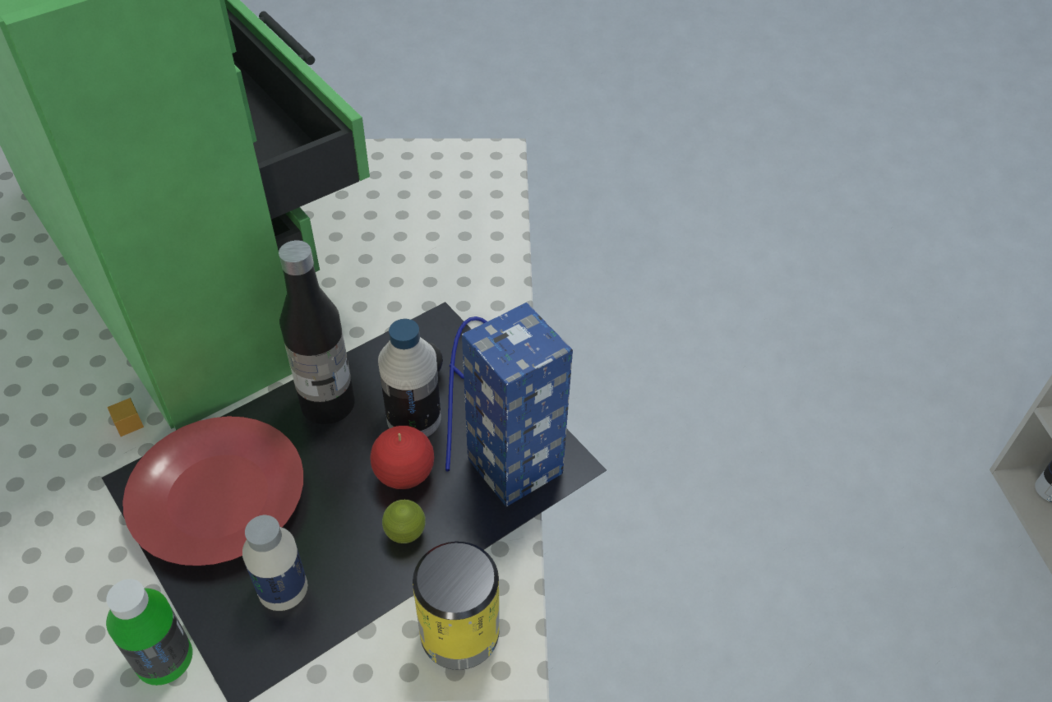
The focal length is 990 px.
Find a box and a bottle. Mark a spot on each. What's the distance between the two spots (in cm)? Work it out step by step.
Box: pixel (516, 401), depth: about 89.5 cm
Bottle: pixel (314, 340), depth: about 98.2 cm
Offset in the image plane: about 21.0 cm
Depth offset = 98.2 - 89.5 = 8.7 cm
Distance = sqrt(offset in the image plane^2 + depth offset^2) = sqrt(21.0^2 + 8.7^2) = 22.7 cm
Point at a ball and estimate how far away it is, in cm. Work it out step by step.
Position in the image: (403, 521)
Opposite edges: (388, 506), (418, 536)
Apparent size = sqrt((418 - 388)^2 + (536 - 506)^2) = 42 px
Physical size: about 4.2 cm
Distance = focal length * physical size / apparent size = 990 * 4.2 / 42 = 99.0 cm
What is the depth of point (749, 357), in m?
2.244
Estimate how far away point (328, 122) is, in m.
1.014
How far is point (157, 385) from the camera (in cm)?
101.5
